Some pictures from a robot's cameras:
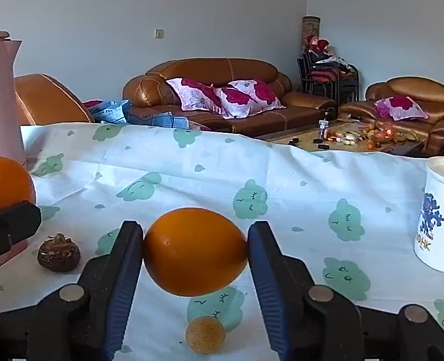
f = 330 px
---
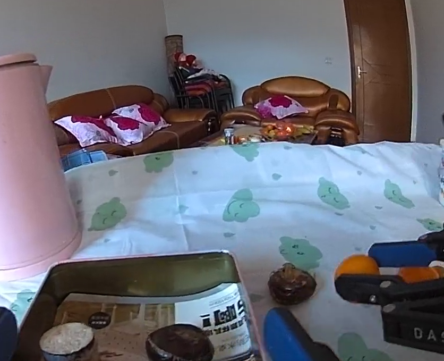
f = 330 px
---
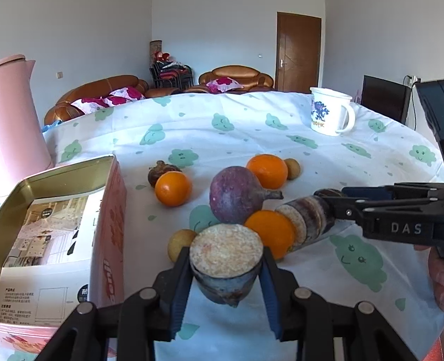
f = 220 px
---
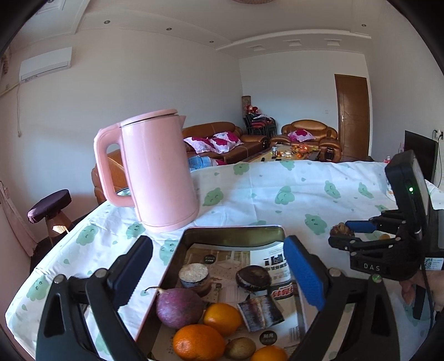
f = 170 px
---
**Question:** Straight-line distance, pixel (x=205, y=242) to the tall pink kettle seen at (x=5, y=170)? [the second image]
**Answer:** 0.22 metres

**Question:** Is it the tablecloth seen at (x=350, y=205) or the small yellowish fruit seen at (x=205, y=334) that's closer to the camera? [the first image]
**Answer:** The small yellowish fruit

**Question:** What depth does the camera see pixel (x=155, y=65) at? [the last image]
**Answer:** 2.15 metres

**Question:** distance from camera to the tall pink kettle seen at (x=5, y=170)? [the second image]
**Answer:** 0.26 metres

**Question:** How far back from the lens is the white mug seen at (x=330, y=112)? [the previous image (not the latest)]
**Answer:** 0.40 metres

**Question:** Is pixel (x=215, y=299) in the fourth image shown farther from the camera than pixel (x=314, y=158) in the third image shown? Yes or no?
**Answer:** No

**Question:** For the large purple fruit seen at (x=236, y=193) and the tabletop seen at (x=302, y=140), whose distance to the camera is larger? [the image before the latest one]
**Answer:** The tabletop

